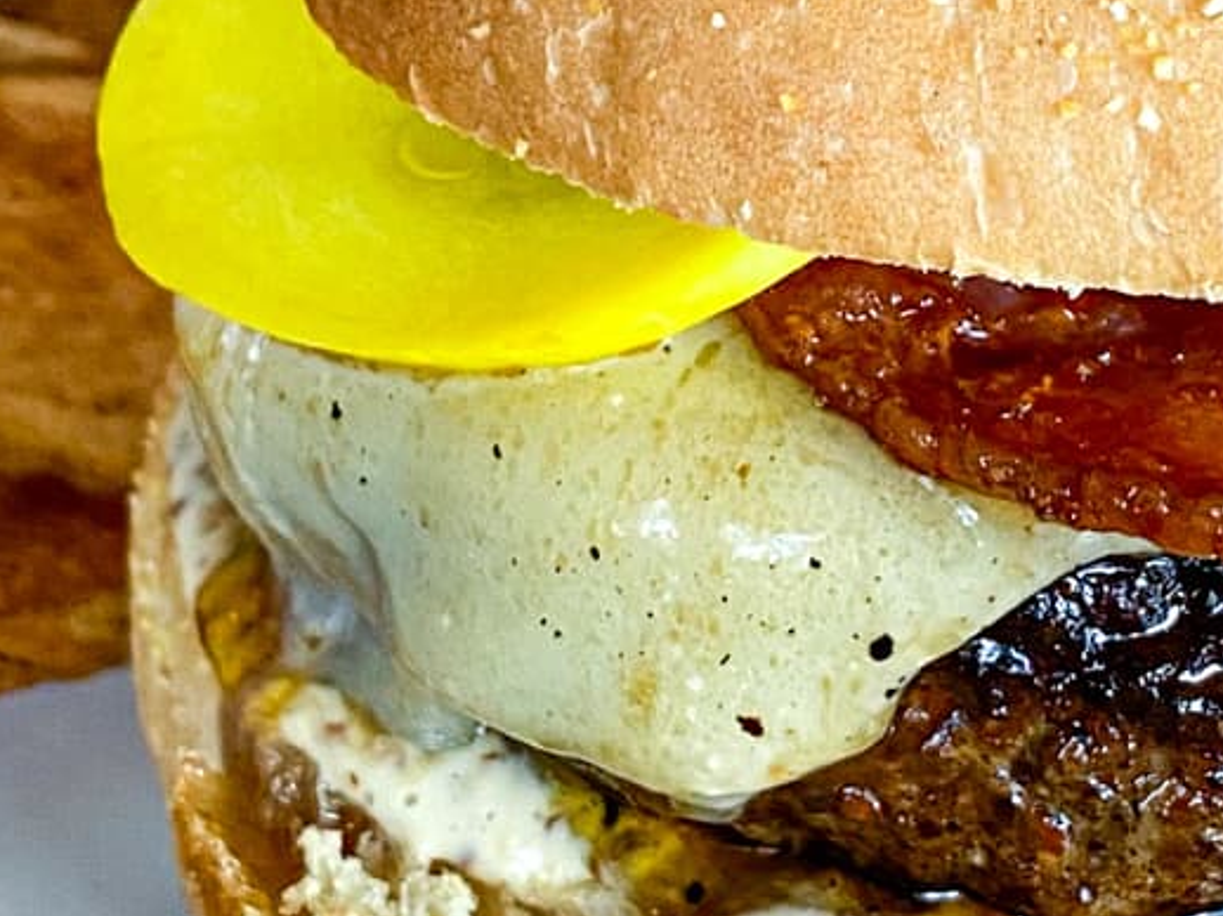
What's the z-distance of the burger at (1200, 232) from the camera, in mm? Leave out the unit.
253

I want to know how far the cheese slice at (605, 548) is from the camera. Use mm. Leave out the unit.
271

